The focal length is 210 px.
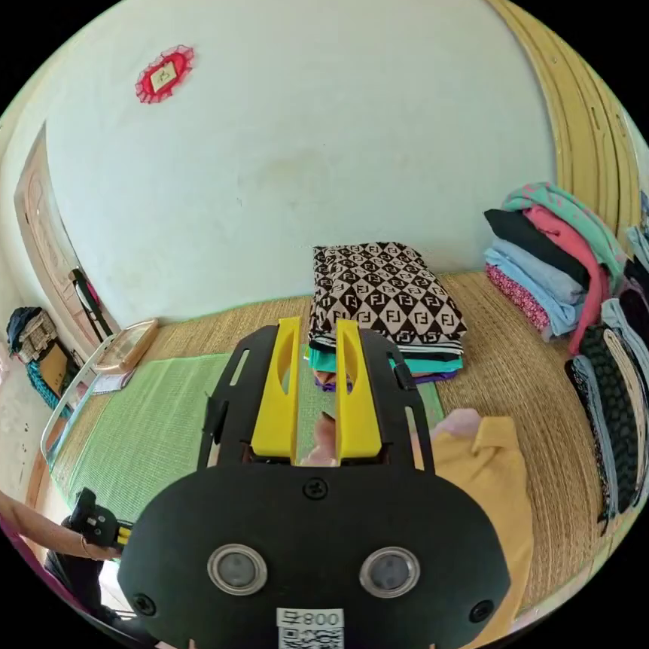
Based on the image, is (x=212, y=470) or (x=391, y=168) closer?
(x=212, y=470)

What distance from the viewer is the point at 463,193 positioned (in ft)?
2.10

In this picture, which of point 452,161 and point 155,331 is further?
point 155,331

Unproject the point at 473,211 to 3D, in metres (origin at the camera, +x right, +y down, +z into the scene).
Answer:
(0.607, -0.459, 0.674)

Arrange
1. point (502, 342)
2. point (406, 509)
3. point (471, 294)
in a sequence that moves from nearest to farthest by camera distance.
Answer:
1. point (406, 509)
2. point (502, 342)
3. point (471, 294)

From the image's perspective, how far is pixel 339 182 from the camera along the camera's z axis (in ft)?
2.21

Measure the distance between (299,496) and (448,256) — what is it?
0.98 m

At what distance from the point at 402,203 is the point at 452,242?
274 mm

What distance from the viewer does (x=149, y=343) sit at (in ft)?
3.19

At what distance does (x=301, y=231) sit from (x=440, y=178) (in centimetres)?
57.7

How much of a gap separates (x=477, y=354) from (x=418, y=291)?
0.27 meters

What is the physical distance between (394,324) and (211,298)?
94.4cm

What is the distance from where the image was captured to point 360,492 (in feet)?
0.15

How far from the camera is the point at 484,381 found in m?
0.42

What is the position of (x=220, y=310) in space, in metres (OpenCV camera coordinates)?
(-0.547, -0.074, 1.043)

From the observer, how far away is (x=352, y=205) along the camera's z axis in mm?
720

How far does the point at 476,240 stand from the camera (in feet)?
2.44

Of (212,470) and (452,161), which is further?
(452,161)

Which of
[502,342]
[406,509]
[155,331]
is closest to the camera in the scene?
[406,509]

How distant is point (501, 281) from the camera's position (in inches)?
23.83

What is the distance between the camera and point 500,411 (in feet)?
1.15

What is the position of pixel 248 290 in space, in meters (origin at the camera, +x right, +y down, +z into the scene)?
(-0.357, -0.162, 0.966)

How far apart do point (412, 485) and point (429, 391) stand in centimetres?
47.7
